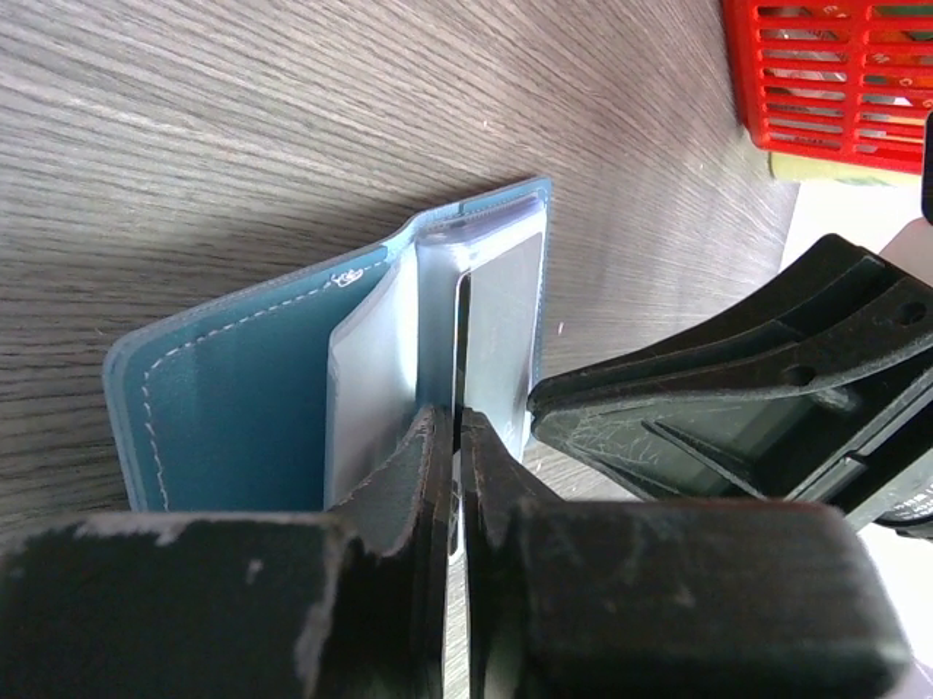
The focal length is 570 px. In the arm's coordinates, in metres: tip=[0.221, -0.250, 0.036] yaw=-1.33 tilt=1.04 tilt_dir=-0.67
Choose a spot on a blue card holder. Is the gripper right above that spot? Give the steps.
Blue card holder: at (215, 389)
Spot straight below the gripper: (389, 401)
Gap right in the image ≈ -0.054 m
Gap up in the image ≈ 0.023 m
Image right, in the arm's axes = (cos(yaw), sin(yaw)) = (cos(-1.33), sin(-1.33)) = (0.238, -0.971)
Image up, in the arm's axes = (-sin(yaw), cos(yaw)) = (0.971, 0.238)
Move = gap right × image right + gap up × image up = -0.054 × (0.238, -0.971) + 0.023 × (0.971, 0.238) = (0.009, 0.058) m
New position = tip + move = (0.221, -0.250) + (0.009, 0.058) = (0.230, -0.192) m
Distance to move = √(0.009² + 0.058²) = 0.059 m
Lined up (within 0.02 m)? 0.059 ≥ 0.02, so no
